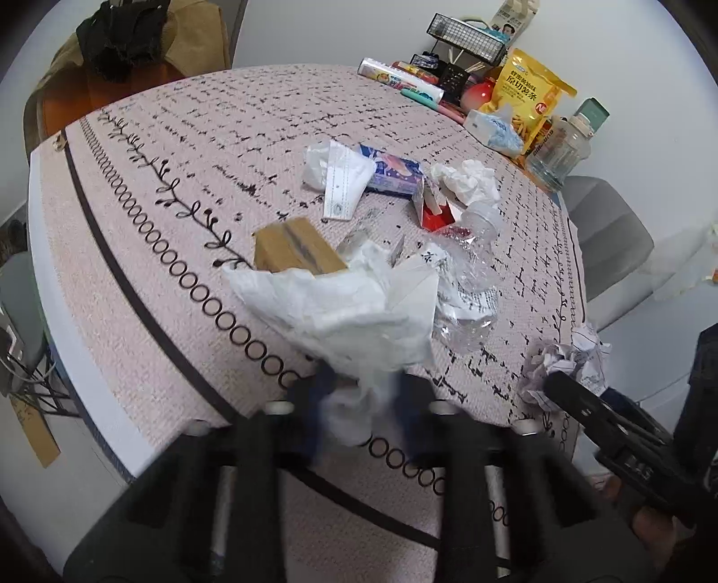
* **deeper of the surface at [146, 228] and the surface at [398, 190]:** surface at [398, 190]
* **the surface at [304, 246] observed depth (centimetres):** 13.4
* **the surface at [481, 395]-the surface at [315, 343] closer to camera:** surface at [315, 343]
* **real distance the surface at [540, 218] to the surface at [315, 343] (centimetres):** 44.8
